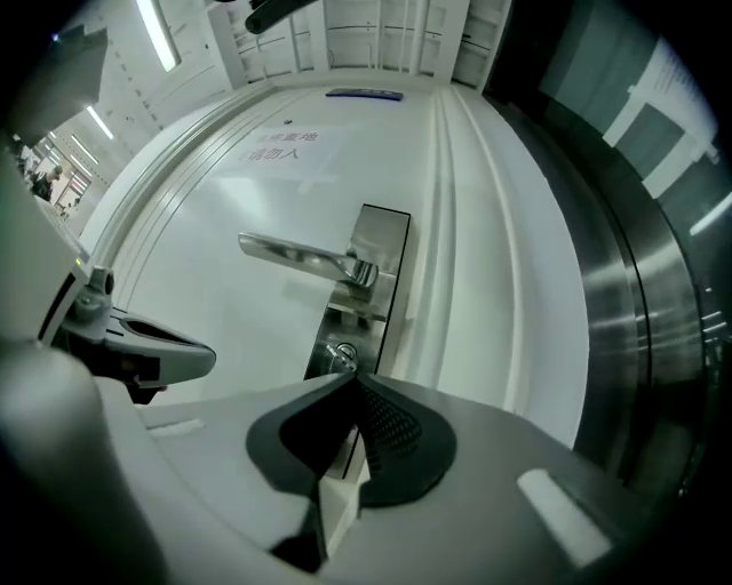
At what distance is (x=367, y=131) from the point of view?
12.33 inches

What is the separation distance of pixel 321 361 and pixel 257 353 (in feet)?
0.26

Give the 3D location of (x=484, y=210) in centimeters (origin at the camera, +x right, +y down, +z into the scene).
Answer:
(14.4, -9.4, 17.2)

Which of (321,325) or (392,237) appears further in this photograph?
(392,237)

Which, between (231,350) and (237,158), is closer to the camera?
(231,350)

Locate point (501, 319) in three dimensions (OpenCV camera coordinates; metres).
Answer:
(0.121, 0.027, 0.128)

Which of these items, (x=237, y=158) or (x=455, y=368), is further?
(x=237, y=158)

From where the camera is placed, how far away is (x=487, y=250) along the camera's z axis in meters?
0.15

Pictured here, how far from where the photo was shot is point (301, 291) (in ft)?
0.62

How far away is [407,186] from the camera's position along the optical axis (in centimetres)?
24.5

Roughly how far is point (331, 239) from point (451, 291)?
0.501 feet

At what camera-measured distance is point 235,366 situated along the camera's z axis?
160 mm

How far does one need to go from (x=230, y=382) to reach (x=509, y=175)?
1.567 ft

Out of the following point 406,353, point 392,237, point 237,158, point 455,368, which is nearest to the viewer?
point 455,368

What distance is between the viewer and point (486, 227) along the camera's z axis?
16.4 centimetres

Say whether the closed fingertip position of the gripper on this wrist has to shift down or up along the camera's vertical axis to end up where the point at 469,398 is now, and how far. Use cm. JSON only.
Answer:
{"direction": "down", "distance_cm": 3.5}

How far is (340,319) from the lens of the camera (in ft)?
0.55

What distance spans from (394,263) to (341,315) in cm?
8.3

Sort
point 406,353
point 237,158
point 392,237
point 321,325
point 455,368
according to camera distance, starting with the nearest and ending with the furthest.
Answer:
point 455,368, point 406,353, point 321,325, point 392,237, point 237,158

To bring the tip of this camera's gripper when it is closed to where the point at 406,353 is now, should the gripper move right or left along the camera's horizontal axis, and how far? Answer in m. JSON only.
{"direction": "right", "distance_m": 0.044}

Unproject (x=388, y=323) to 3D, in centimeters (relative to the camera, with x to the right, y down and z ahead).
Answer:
(2.3, 3.4, 16.4)

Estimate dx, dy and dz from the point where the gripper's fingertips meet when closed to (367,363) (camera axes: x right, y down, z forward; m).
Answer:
(0.010, 0.016, 0.045)

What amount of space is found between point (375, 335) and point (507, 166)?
344 millimetres

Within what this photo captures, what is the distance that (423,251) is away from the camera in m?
0.17

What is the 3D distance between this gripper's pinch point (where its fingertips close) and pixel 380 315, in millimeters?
69

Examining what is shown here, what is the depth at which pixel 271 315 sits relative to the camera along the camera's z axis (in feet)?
0.59

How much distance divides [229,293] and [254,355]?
90mm
